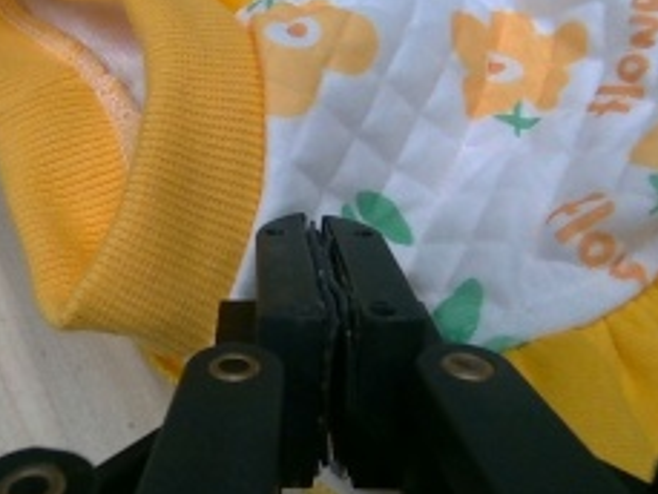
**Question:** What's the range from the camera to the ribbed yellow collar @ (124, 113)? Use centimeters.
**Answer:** 9.5

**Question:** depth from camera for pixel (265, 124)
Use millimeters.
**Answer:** 93

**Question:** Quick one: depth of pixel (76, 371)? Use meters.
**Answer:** 0.116

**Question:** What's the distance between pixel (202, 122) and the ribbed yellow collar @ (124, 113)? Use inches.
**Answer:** 0.6

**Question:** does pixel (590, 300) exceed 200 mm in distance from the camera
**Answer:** No

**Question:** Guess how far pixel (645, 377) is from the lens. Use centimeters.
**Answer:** 9.5

